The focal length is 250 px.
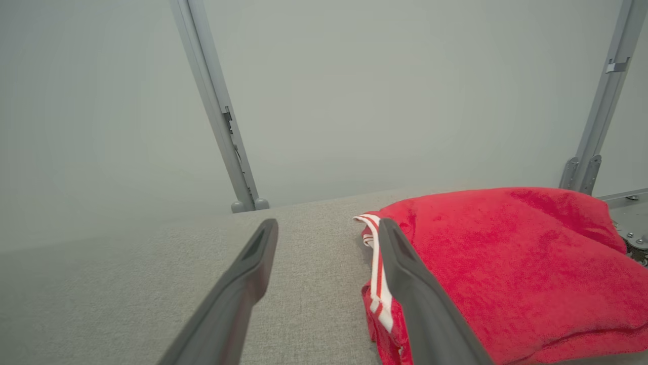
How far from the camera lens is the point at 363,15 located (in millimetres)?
549

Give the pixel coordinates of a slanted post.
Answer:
(599, 101)

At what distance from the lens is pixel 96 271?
314 millimetres

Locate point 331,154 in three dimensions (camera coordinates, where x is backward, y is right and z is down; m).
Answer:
(-0.693, 0.025, -0.131)

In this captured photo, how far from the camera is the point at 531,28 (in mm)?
564

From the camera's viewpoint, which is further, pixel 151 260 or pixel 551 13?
pixel 551 13

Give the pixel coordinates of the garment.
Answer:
(506, 268)

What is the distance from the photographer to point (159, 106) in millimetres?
620

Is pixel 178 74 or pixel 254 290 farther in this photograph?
pixel 178 74

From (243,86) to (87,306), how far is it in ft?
1.74

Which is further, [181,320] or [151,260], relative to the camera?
[151,260]

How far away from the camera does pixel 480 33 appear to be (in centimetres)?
56.8

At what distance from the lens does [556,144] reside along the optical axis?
0.70 m

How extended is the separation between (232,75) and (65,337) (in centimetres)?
57.2

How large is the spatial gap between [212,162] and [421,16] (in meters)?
0.63

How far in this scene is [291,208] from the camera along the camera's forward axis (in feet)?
1.36

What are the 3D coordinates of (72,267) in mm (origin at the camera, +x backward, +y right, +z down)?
(-334, -349, 93)

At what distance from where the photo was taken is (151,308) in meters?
0.24

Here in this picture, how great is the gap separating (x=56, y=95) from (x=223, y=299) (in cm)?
87.5
